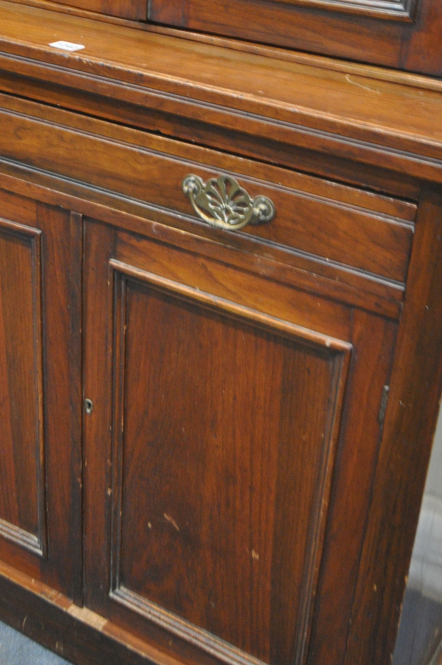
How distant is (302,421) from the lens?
3.54 ft

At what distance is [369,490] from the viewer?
3.46ft

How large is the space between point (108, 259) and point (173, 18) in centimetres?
31

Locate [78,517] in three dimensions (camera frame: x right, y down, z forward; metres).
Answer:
(-0.20, 0.26, 1.35)

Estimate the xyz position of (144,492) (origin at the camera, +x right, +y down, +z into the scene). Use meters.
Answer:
(-0.10, 0.21, 1.26)

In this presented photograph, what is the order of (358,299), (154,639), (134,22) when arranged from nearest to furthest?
(358,299), (134,22), (154,639)

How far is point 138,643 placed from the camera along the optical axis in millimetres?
1373

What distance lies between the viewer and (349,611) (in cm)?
114

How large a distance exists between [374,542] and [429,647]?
0.36m

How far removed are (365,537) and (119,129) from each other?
0.54 meters

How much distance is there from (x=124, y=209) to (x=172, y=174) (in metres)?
0.09

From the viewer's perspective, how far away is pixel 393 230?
0.91 m

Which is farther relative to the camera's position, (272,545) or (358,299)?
(272,545)

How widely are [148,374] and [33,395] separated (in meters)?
0.21

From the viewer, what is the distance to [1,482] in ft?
4.65

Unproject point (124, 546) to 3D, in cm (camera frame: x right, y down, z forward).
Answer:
(-14, 30, 133)

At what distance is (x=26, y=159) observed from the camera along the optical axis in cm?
114

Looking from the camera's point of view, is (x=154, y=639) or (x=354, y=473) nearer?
(x=354, y=473)

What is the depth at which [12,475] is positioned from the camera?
1.40 m

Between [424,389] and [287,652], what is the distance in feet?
1.50

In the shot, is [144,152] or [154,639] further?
[154,639]

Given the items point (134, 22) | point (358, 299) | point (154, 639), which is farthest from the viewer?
point (154, 639)

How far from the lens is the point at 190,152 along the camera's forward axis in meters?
1.00
